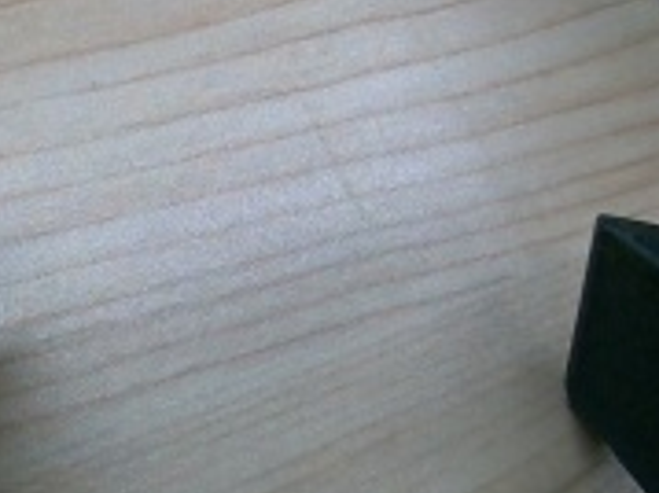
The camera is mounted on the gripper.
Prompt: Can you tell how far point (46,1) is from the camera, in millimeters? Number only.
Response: 124

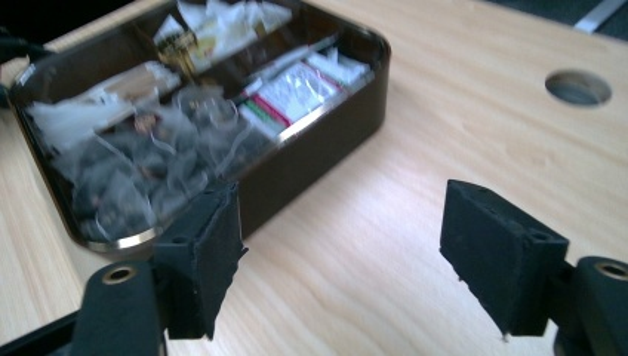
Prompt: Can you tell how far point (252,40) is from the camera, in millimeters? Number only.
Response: 290

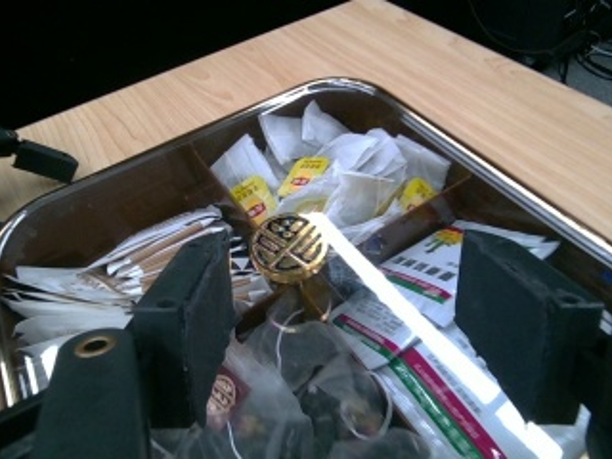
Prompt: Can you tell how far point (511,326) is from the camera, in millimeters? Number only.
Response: 80

